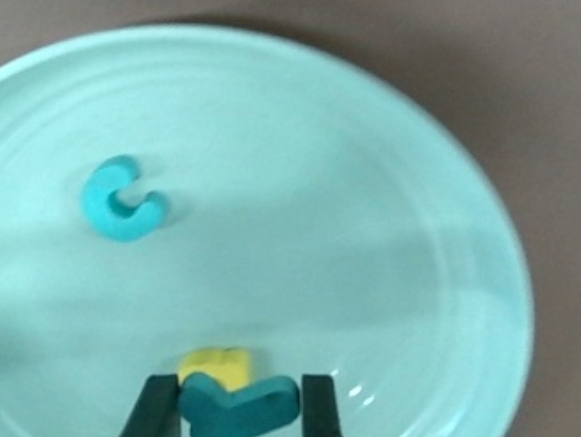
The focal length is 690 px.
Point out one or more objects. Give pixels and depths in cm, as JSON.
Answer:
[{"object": "green plate", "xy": [330, 218], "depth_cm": 20.8}]

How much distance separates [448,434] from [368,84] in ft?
0.402

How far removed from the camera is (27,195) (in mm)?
205

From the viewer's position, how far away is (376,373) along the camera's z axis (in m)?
0.232

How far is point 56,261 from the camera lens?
8.53 inches

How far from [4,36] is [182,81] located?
0.054 m

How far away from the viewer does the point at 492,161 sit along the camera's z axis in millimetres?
206

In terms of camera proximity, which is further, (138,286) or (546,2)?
(138,286)

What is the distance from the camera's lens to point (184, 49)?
173 millimetres

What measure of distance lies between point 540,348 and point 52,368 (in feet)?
0.534

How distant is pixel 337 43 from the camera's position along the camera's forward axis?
190 mm

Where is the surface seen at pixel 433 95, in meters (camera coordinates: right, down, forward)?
(0.041, -0.035, 0.196)

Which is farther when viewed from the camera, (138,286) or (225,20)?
(138,286)

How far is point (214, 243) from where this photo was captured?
8.39 inches

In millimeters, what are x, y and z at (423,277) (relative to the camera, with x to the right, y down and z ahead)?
(40, 18, 214)

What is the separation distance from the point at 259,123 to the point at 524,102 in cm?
7.7

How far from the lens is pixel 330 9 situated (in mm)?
186
